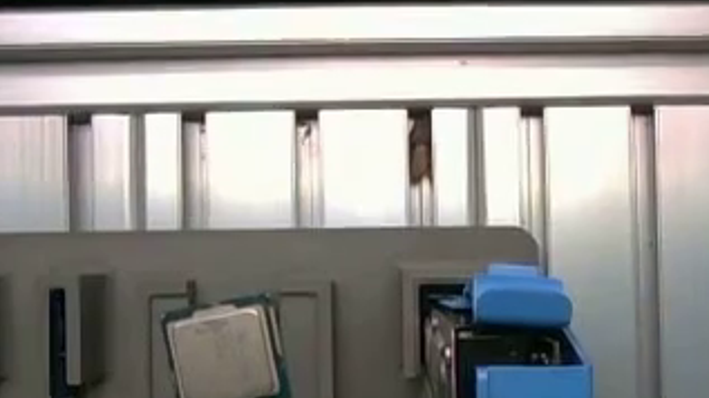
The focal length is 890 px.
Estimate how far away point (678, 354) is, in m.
0.32
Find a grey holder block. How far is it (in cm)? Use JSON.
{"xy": [305, 302], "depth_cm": 29.5}
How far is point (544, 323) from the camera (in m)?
0.15
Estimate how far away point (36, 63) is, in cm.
30.9
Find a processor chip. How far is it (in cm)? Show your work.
Position in the image: (224, 347)
Endpoints: (173, 368), (281, 348)
Apparent span = sqrt((281 - 173)**2 + (368 - 348)**2) = 110 px
True span ~ 3.6 cm
Distance from the camera = focal length * true span / apparent span = 890 * 3.6 / 110 = 29.1 cm
